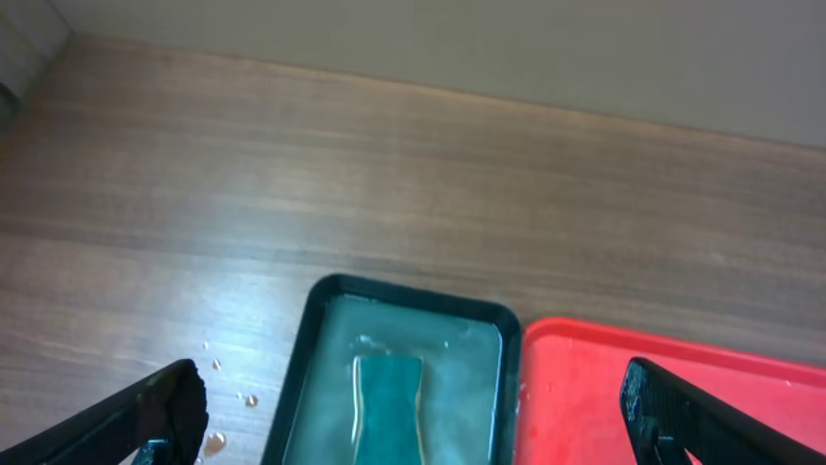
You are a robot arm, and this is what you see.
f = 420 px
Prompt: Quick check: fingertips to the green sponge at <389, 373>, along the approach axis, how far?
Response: 19.0 cm

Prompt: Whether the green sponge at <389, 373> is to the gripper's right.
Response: no

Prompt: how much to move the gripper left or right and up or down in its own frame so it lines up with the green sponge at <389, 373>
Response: 2.0 cm left / 18.6 cm down

